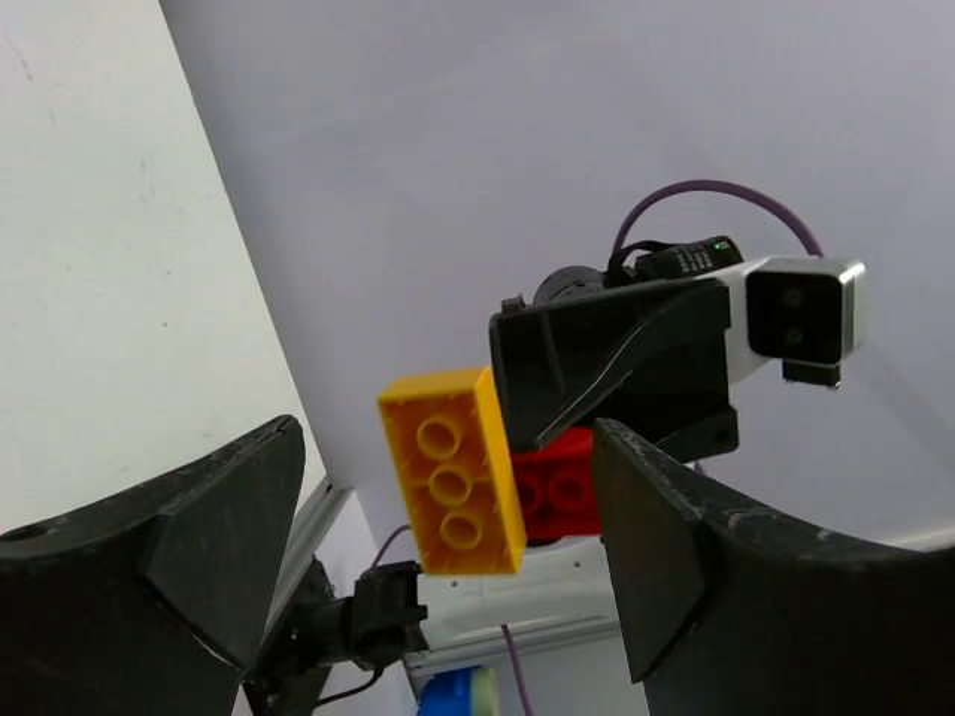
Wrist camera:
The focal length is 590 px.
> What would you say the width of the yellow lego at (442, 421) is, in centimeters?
approx. 3.5 cm
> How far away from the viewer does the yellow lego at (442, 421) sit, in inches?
approx. 6.7 in
